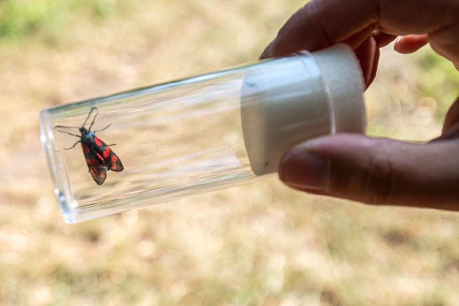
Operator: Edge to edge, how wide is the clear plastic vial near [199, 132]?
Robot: ~3.2 centimeters
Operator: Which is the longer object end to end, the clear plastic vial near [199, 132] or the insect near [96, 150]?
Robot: The clear plastic vial
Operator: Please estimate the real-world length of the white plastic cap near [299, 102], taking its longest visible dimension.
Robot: ~3.5 centimeters
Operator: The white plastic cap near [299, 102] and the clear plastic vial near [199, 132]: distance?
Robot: ~3.4 centimeters
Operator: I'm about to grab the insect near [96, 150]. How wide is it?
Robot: ~0.9 centimeters
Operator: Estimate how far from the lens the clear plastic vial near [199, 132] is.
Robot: ~18.4 centimeters
